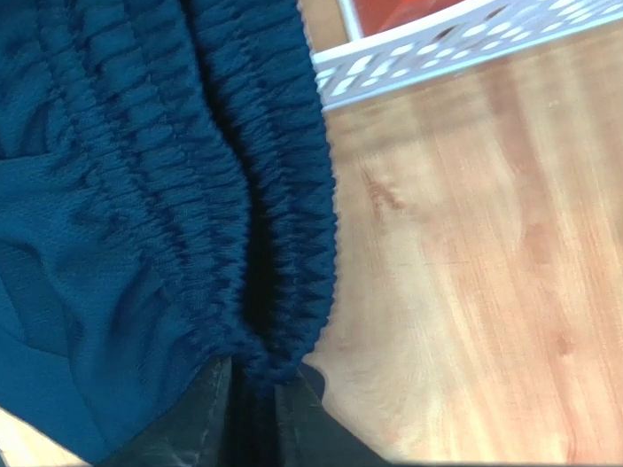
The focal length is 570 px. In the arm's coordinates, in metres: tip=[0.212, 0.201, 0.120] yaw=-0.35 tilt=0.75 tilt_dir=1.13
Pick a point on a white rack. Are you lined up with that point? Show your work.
White rack: pixel (492, 26)
Where the gripper would land if lowered vertically: (256, 379)
Error right in the picture ≈ 0.079 m
Error up in the picture ≈ 0.102 m
Picture right, in the arm's axes = (cos(yaw), sin(yaw)) = (cos(-0.35), sin(-0.35)) = (0.939, -0.343)
Picture up, in the arm's axes = (-sin(yaw), cos(yaw)) = (0.343, 0.939)
Move = error right × picture right + error up × picture up = 0.079 × (0.939, -0.343) + 0.102 × (0.343, 0.939) = (0.109, 0.069) m
Target = tip + move = (0.212, 0.201) + (0.109, 0.069) = (0.321, 0.270) m
Length of the move = √(0.109² + 0.069²) = 0.129 m
Lined up (within 0.02 m)? 0.129 ≥ 0.02, so no
